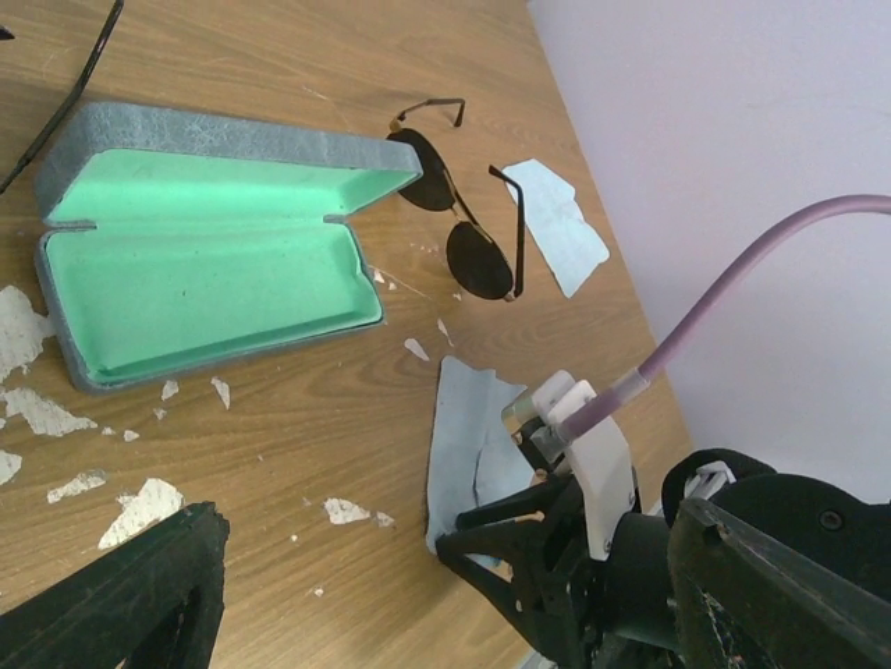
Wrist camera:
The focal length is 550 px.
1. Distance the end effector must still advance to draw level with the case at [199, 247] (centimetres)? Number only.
18.6
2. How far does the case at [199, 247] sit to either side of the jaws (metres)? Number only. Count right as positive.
-0.119
